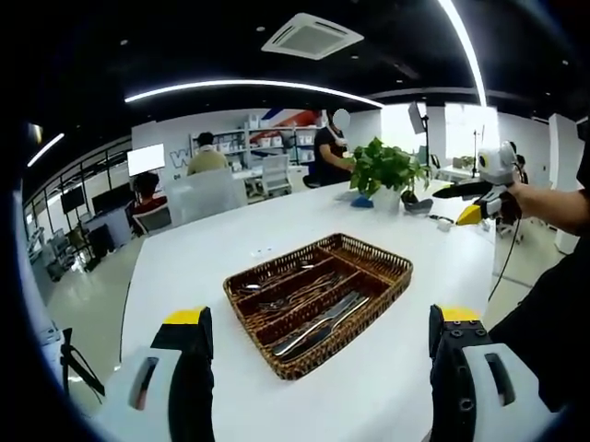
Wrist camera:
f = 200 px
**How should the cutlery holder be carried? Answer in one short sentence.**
Hold it firmly and keep it level so the cutlery doesn't slide out.

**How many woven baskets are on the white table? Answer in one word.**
One

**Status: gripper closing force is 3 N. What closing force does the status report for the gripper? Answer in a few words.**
3 N

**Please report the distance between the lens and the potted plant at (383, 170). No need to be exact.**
In this image, the depth of the potted plant at (383, 170) is roughly 0.7 meters.

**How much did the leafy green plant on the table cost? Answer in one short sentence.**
The photo doesn't show what the plant cost, so I can't tell.

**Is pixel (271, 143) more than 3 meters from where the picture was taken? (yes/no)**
Yes

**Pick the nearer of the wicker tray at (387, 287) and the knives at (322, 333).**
Looking at the wicker tray at (387, 287) and the knives at (322, 333), what sits nearer the lens is the knives.

